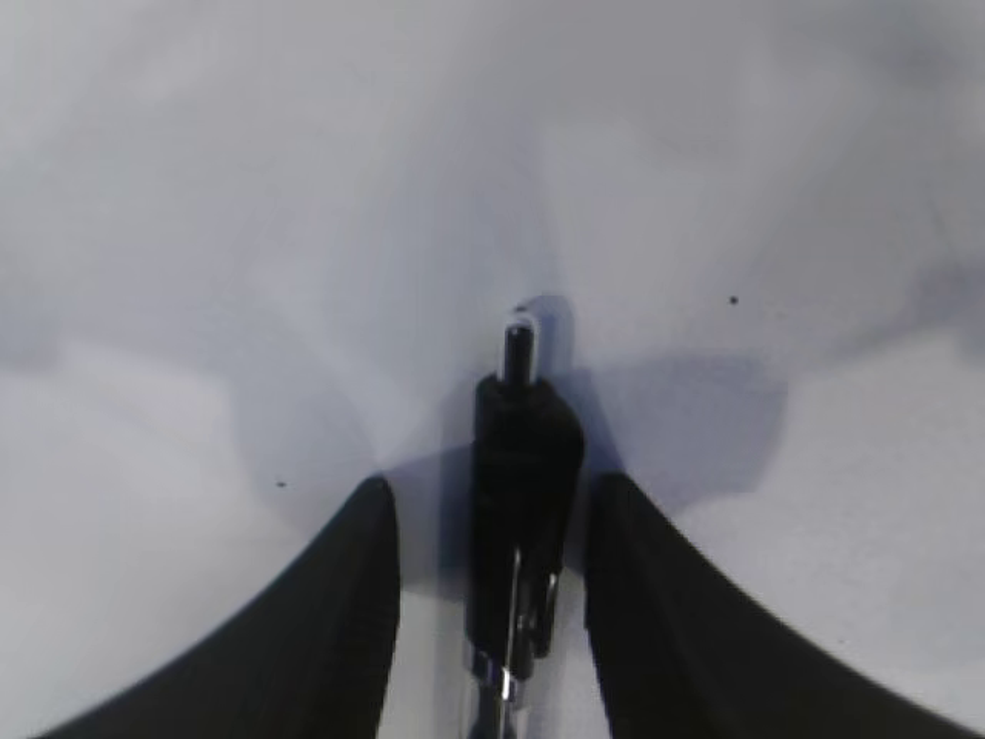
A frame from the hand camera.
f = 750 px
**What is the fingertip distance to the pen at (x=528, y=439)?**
2.1 cm.

